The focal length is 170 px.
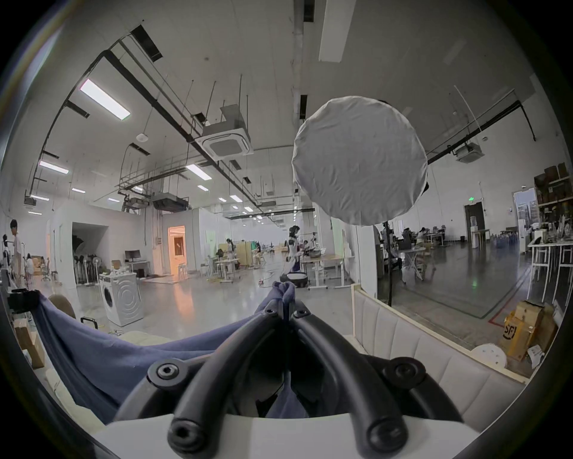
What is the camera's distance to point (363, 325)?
849 mm

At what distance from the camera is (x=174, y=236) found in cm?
673.8

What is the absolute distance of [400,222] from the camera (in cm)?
770.4

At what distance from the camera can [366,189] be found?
92.3 centimetres

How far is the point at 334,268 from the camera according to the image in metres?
5.74

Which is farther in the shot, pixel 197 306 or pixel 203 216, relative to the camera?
pixel 203 216

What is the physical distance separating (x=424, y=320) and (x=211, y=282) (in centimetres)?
592.3

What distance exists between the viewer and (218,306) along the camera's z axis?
10.398 feet

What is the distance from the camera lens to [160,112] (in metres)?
1.97

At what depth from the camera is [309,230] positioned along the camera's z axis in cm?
752.2

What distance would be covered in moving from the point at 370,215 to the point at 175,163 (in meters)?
7.55

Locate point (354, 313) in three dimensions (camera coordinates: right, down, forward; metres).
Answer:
(0.453, 0.557, 0.985)

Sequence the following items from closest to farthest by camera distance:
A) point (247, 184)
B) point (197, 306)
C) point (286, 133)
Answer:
point (197, 306) < point (286, 133) < point (247, 184)

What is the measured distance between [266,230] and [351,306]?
5.53 meters

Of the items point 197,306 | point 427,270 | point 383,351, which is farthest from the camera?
point 427,270

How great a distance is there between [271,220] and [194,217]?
3.53m

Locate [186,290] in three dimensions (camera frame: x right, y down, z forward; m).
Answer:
(-3.007, 1.828, 4.312)

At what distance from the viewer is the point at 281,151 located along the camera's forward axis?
6.74 m

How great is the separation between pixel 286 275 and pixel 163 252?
242.77 inches

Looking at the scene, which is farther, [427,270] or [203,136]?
[427,270]

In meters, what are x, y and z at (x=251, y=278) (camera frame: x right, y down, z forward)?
(-1.232, 1.695, 5.670)

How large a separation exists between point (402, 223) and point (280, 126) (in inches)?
298.64

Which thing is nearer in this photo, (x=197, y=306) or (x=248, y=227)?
(x=197, y=306)
